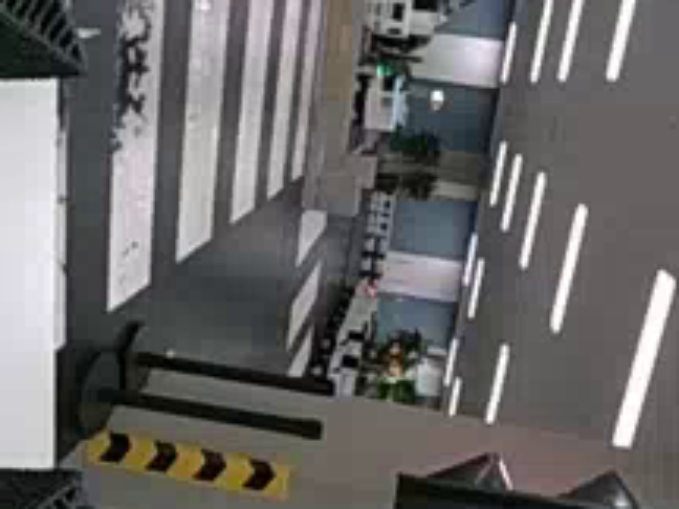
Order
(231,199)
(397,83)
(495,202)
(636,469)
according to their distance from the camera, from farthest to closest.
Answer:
1. (495,202)
2. (397,83)
3. (231,199)
4. (636,469)

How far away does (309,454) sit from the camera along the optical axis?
276.8 centimetres

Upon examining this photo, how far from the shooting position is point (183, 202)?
10.817 ft

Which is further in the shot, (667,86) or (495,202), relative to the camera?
(495,202)

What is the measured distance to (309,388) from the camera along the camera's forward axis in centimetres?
291.7

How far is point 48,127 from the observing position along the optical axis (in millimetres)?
630

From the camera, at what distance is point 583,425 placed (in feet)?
17.51

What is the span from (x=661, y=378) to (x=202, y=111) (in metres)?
3.01

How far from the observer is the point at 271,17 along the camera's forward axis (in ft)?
14.46

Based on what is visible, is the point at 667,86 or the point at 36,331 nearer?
the point at 36,331

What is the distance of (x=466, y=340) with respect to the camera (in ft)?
41.79

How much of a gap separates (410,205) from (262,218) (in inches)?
417.30

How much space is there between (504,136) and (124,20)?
1133.4 centimetres

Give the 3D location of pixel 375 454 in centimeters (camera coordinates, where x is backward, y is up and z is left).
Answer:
(-282.5, -83.5, -15.1)

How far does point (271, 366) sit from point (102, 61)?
4.61m

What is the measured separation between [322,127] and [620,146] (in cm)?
282.2

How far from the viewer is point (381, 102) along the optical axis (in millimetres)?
9190

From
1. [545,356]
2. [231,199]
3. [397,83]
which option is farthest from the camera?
[397,83]

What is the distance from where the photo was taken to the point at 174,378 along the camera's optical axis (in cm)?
332.5

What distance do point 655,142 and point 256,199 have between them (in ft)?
9.27

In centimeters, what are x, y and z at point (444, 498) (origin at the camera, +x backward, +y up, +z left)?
(-177.6, -64.3, -27.8)

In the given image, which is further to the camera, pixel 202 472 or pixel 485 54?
pixel 485 54

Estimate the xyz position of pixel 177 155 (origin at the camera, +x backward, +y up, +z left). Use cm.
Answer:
(-313.3, 45.3, 74.0)
